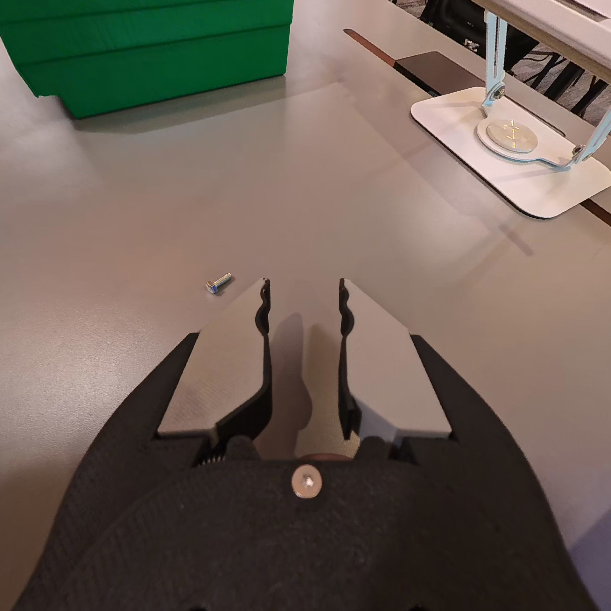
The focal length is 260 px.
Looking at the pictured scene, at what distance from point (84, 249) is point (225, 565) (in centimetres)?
25.5

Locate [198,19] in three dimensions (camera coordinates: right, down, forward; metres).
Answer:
(-0.108, -0.289, 0.259)

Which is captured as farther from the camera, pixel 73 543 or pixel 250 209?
pixel 250 209

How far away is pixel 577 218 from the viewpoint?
11.07 inches

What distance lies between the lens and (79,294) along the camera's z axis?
0.193 meters

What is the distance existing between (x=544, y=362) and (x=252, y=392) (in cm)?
24.3

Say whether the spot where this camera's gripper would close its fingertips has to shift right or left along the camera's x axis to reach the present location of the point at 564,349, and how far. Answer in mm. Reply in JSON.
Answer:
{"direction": "right", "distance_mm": 212}

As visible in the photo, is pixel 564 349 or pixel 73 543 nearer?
pixel 73 543

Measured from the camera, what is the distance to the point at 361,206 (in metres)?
0.260

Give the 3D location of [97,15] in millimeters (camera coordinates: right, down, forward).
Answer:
(-180, -251, 222)

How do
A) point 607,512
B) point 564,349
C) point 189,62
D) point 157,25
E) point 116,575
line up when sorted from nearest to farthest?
point 116,575 < point 607,512 < point 564,349 < point 157,25 < point 189,62

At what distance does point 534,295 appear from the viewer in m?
0.230

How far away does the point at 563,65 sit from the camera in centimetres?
204.1

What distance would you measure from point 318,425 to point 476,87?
1.705ft

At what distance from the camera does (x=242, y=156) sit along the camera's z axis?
0.908 feet

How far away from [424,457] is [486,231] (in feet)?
0.913

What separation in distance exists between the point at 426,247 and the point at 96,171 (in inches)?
12.83

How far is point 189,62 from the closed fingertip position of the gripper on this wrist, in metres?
0.315

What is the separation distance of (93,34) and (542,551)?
411mm

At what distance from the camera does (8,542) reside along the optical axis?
0.433 ft

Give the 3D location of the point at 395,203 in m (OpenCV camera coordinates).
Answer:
(0.093, -0.106, 0.266)

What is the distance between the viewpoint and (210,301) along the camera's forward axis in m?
0.200

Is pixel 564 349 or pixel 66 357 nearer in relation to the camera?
pixel 66 357

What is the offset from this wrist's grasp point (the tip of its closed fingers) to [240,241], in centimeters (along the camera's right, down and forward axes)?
(-5.8, -4.2, 7.5)

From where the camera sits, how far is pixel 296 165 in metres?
0.278

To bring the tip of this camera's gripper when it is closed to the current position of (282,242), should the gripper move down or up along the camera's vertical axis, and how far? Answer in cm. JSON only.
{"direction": "up", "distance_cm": 4.3}

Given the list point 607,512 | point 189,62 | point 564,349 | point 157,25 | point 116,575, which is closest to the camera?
point 116,575
